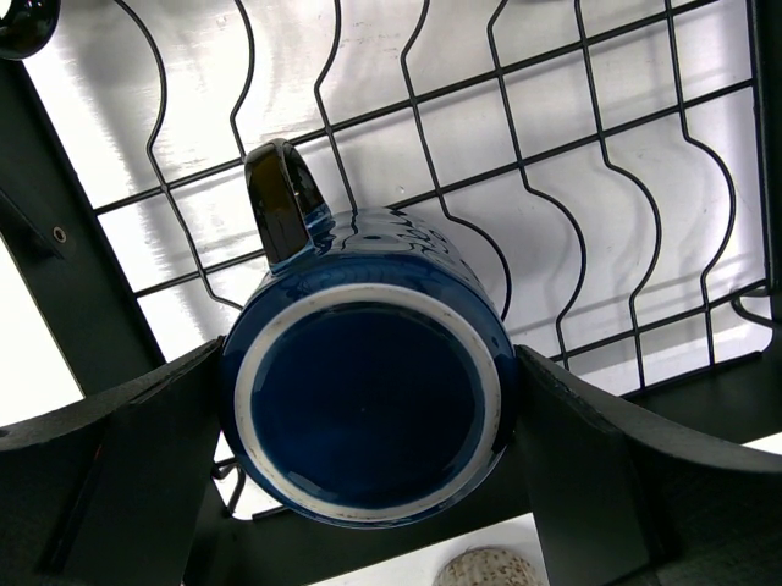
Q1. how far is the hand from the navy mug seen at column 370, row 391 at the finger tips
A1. 28 millimetres

